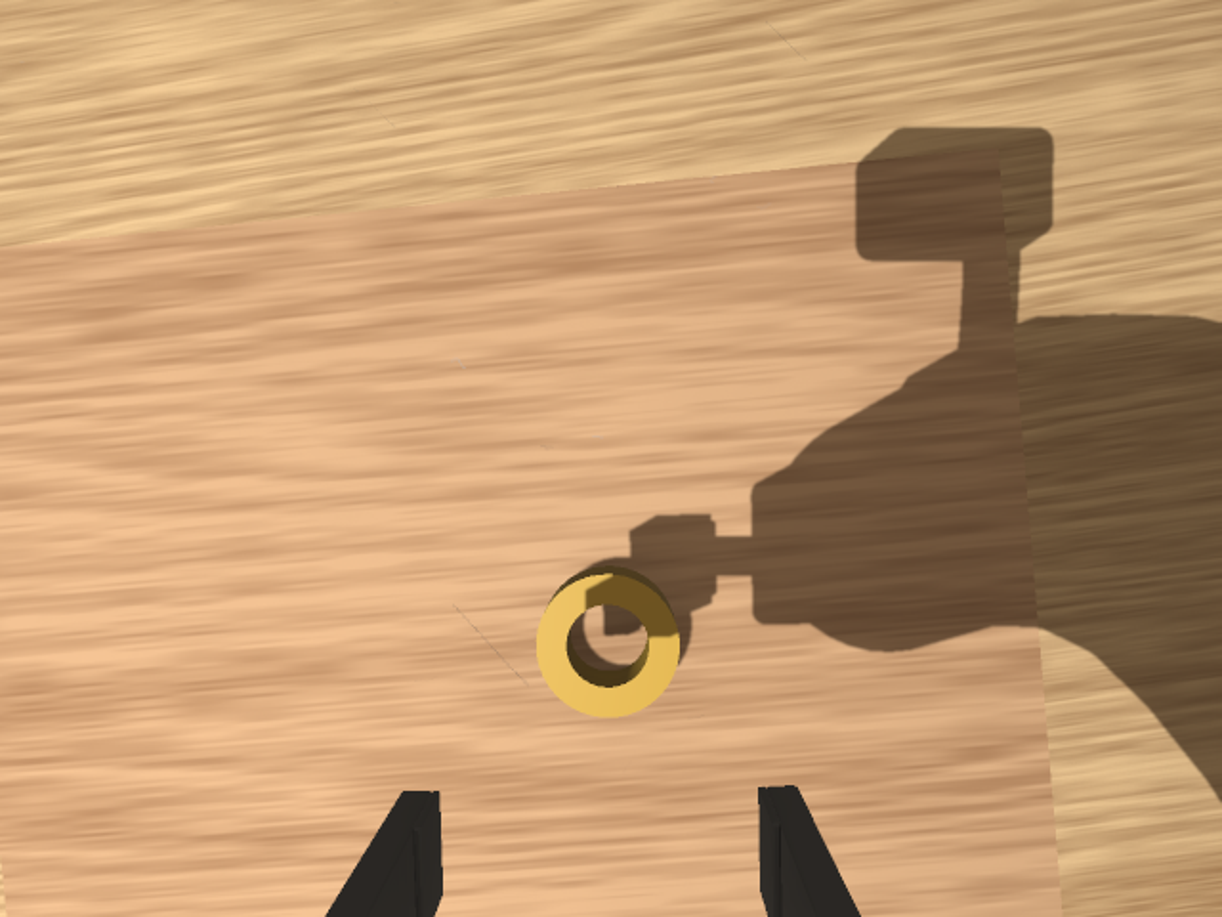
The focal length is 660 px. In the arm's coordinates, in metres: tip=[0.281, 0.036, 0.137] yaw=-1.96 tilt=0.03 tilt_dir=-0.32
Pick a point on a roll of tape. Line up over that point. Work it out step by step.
Roll of tape: pixel (596, 682)
Going straight down, the gripper lands at: (611, 656)
Gap right in the picture ≈ -0.006 m
Gap up in the picture ≈ -0.006 m
Picture right, in the arm's axes = (cos(yaw), sin(yaw)) = (cos(-1.96), sin(-1.96)) = (-0.379, -0.925)
Picture up, in the arm's axes = (-sin(yaw), cos(yaw)) = (0.925, -0.379)
Move = gap right · picture right + gap up · picture up = -0.006 · (-0.379, -0.925) + (-0.006) · (0.925, -0.379) = (-0.003, 0.008) m
Target = tip + move = (0.281, 0.036) + (-0.003, 0.008) = (0.278, 0.044) m
Length of the move = √((-0.003)² + 0.008²) = 0.009 m
Lined up before moving (within 0.02 m)? 0.009 < 0.02, so yes
